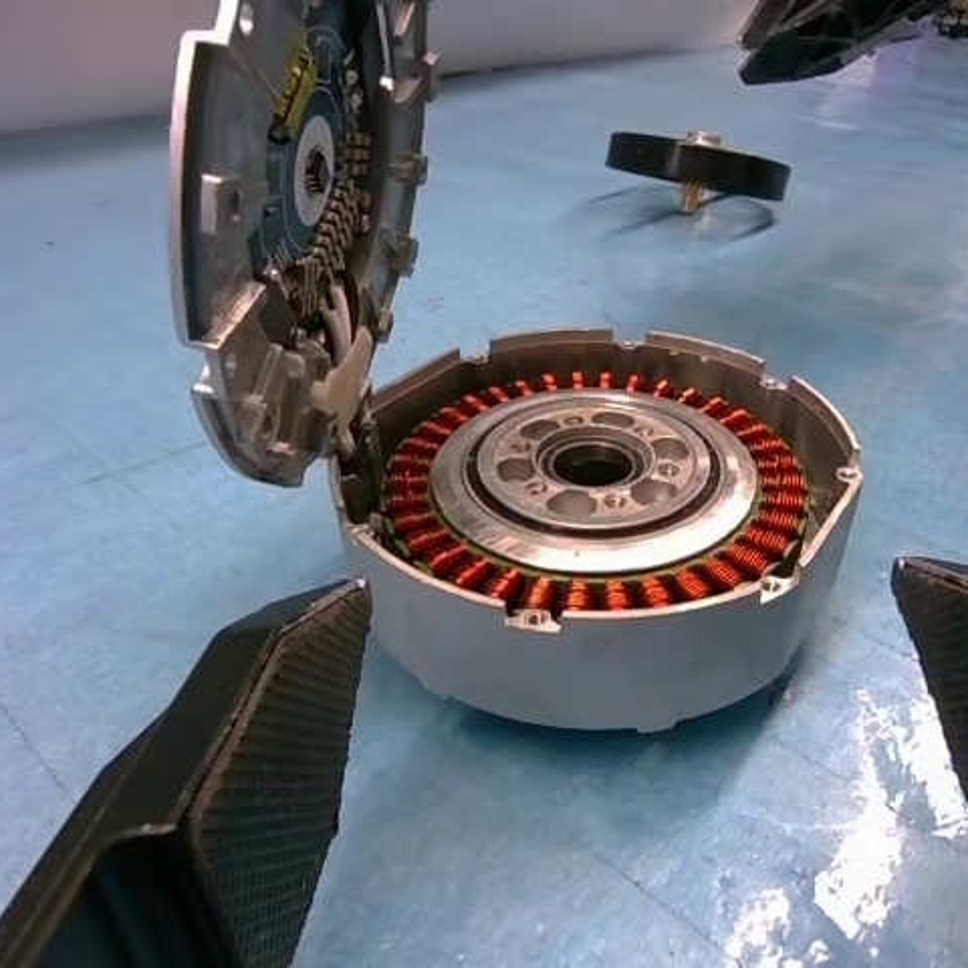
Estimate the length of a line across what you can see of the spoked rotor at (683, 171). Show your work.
Physical size ≈ 7.1 cm
Edges: (617, 170), (789, 175)
Size in the image = √((789 - 617)² + (175 - 170)²) = 172 px
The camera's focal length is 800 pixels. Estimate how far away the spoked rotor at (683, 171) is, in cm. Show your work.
Distance from the camera = focal length · physical size / size in the image = 800 · 7.1 / 172 = 33.0 cm
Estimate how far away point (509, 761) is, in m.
0.124
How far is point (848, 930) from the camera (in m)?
0.104
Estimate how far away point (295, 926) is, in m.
0.078
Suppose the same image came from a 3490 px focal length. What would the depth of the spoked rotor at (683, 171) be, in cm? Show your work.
Distance from the camera = focal length · physical size / size in the image = 3490 · 7.1 / 172 = 144.1 cm
